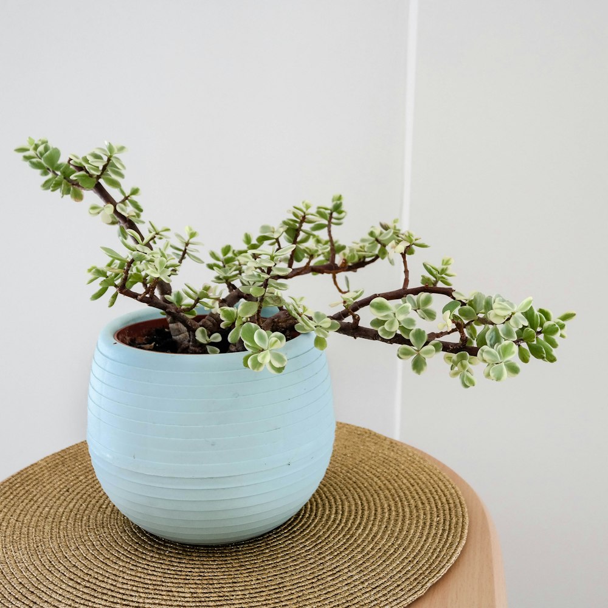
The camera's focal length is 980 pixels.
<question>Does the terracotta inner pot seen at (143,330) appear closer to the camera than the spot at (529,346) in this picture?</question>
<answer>No</answer>
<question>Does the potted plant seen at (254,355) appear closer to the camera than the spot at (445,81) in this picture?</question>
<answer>Yes</answer>
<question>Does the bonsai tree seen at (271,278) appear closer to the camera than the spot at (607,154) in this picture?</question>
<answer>Yes</answer>
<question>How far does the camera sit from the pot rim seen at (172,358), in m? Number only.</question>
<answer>0.575</answer>
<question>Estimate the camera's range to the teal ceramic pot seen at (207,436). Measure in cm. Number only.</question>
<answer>57.1</answer>
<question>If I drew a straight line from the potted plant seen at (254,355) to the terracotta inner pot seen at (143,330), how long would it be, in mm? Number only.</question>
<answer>143</answer>
